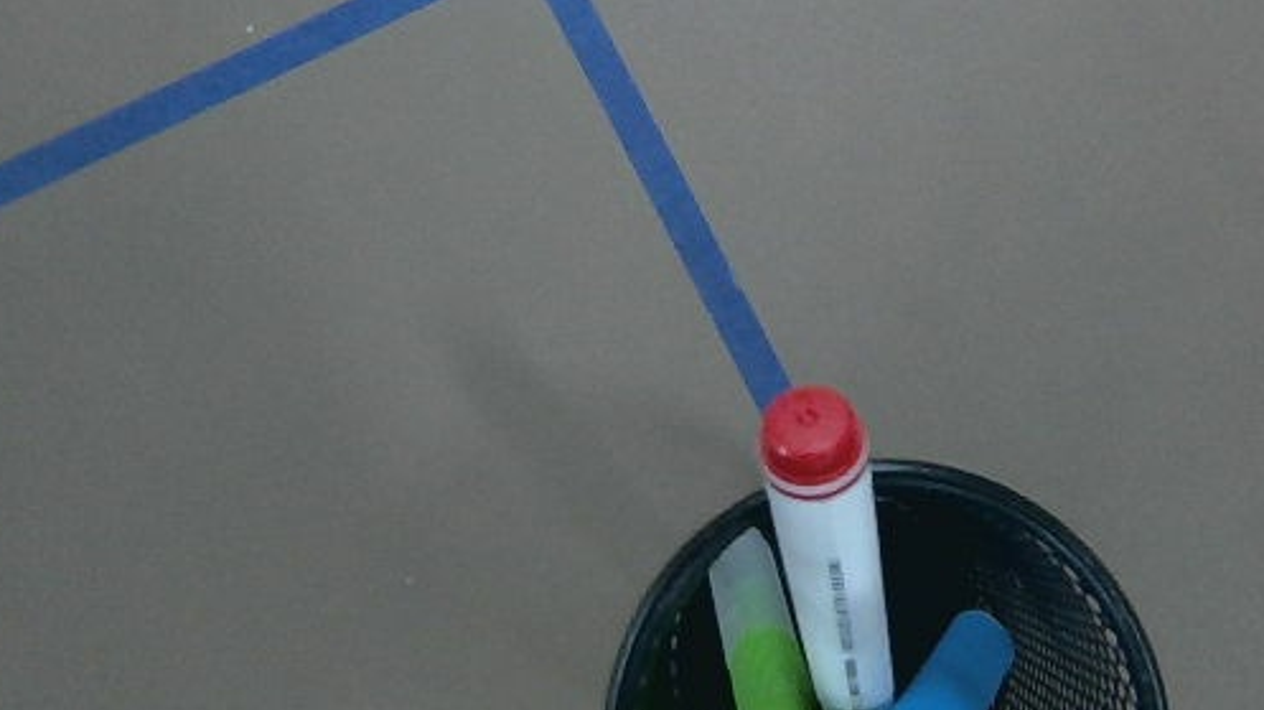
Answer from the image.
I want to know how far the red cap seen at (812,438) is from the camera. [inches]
6.3

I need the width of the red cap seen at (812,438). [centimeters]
1.4

